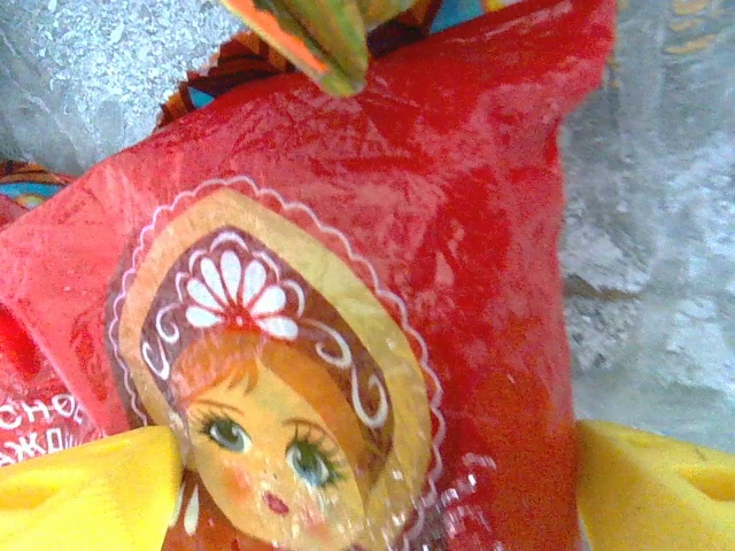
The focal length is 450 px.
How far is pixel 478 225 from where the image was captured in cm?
6.5

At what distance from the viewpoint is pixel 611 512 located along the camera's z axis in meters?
0.078

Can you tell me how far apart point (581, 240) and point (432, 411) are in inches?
1.94

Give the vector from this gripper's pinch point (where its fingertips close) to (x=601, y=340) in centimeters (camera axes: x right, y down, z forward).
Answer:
(4.8, -2.2, 0.2)

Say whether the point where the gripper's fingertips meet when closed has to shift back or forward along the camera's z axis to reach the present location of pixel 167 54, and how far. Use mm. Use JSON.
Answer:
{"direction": "forward", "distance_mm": 18}

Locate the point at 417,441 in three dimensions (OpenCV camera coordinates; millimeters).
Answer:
(7, 25, 68)

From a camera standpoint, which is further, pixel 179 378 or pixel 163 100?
pixel 163 100

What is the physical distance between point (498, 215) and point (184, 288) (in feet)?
0.175

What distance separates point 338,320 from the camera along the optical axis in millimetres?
68

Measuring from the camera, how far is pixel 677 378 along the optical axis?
92 millimetres

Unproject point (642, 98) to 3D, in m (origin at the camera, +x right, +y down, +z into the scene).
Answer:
(0.049, -0.032, 0.079)

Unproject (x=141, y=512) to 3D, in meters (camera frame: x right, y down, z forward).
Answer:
(-0.041, 0.043, 0.080)

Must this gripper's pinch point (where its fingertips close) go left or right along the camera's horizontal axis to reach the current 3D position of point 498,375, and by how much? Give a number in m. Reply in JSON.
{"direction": "right", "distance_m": 0.018}

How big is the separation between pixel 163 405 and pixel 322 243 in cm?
5.0

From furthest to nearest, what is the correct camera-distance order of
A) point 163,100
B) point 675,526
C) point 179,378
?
point 163,100, point 179,378, point 675,526

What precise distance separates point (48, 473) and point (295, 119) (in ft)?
0.225

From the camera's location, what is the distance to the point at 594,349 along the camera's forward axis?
9.6 cm

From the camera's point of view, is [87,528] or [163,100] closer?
[87,528]

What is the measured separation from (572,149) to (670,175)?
0.057 ft

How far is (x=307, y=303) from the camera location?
0.069 m

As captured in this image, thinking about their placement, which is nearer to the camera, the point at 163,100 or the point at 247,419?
the point at 247,419

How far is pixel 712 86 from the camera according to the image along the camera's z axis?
75 mm

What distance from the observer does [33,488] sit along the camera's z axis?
2.80 inches

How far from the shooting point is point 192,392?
0.082m

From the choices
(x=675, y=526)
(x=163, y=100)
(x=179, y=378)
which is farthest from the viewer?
(x=163, y=100)

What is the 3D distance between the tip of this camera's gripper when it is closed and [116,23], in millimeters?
121
